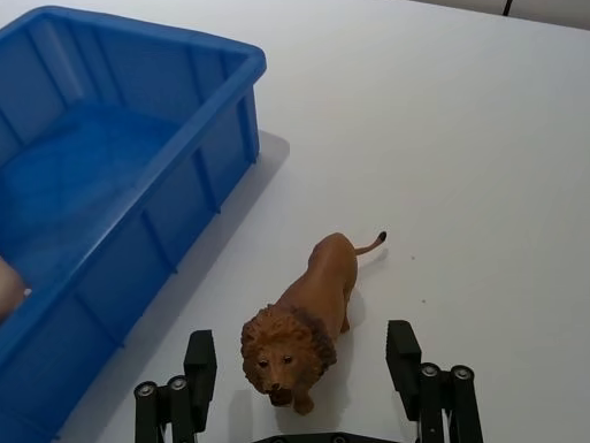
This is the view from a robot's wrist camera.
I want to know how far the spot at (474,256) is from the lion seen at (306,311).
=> about 12.9 cm
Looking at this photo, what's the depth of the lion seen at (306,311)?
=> about 16.5 cm
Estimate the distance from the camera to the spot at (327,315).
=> about 17.2 cm
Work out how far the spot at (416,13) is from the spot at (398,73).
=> about 9.7 cm
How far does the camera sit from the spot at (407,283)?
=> about 24.2 cm
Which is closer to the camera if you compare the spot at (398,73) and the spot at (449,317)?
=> the spot at (449,317)
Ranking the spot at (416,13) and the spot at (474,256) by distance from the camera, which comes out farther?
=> the spot at (416,13)
